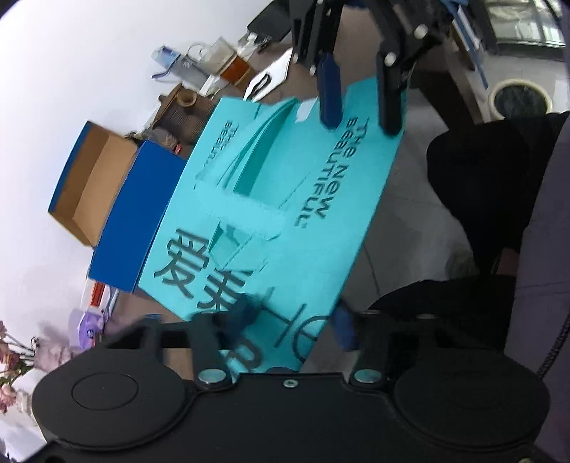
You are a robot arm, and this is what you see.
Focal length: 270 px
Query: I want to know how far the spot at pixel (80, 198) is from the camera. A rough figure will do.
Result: 54 centimeters
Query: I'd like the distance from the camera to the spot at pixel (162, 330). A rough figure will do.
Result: 8 centimeters
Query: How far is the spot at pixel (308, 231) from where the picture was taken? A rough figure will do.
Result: 15 centimeters
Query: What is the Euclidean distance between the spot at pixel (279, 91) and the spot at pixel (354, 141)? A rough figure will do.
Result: 19 centimeters
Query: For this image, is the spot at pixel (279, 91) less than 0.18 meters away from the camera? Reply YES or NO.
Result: NO
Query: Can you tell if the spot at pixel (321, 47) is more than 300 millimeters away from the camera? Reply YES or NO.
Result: NO
